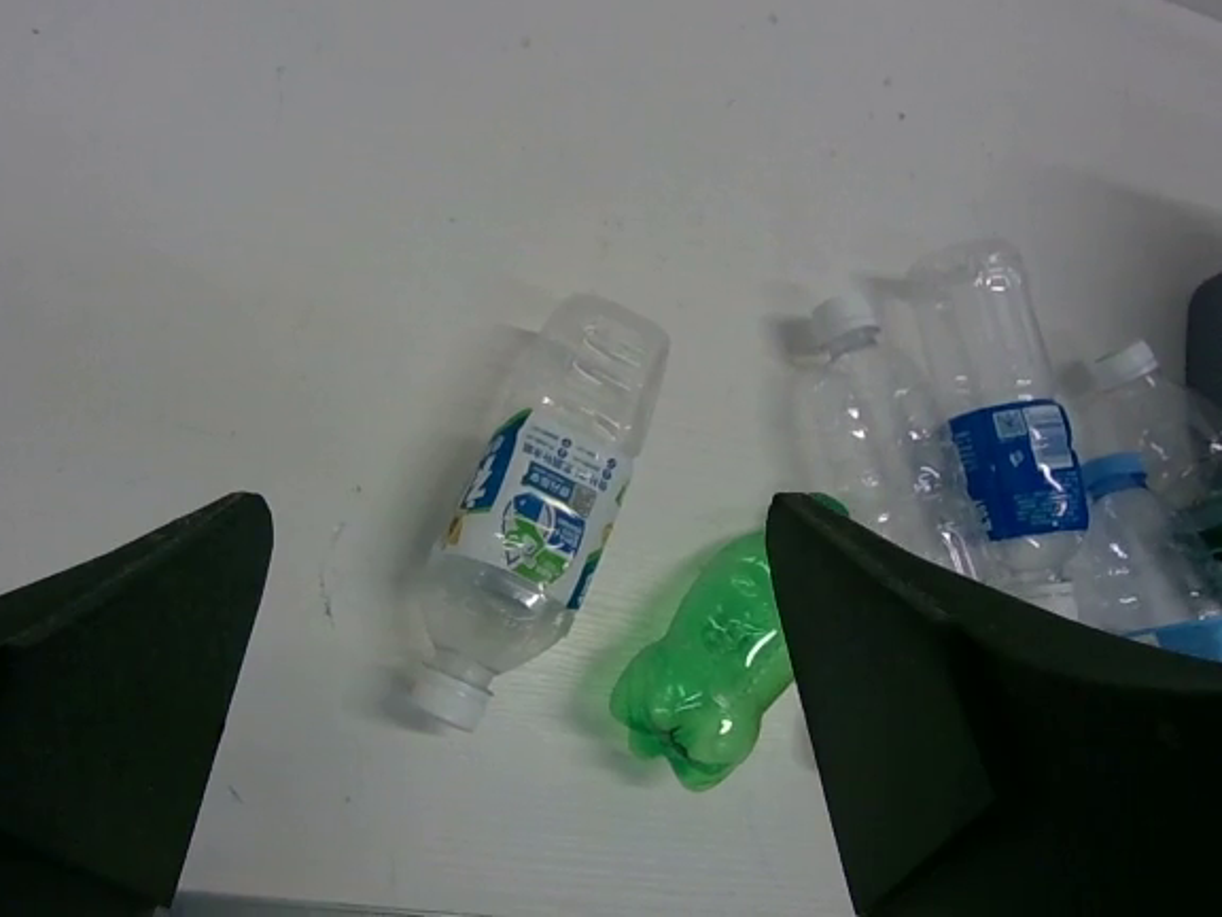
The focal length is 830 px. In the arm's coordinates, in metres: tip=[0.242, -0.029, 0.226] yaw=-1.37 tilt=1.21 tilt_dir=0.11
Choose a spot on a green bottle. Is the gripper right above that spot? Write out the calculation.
Green bottle: at (692, 695)
Where the gripper would land: (406, 617)
Gap right in the picture ~ 0.115 m
Gap up in the picture ~ -0.033 m
Picture right, in the arm's axes = (cos(yaw), sin(yaw)) = (cos(-1.37), sin(-1.37)) = (0.199, -0.980)
Picture up, in the arm's axes = (-sin(yaw), cos(yaw)) = (0.980, 0.199)
Move = gap right * picture right + gap up * picture up = 0.115 * (0.199, -0.980) + (-0.033) * (0.980, 0.199) = (-0.009, -0.119) m
Goal = tip + move = (0.242, -0.029) + (-0.009, -0.119) = (0.233, -0.148) m
Distance to move = sqrt((-0.009)**2 + (-0.119)**2) = 0.119 m
Lined up (within 0.02 m)? 0.119 >= 0.02, so no
